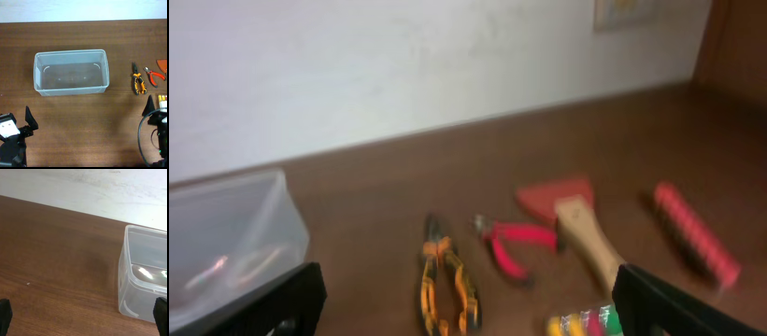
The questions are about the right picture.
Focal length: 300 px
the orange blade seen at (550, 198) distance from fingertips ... 12.0 inches
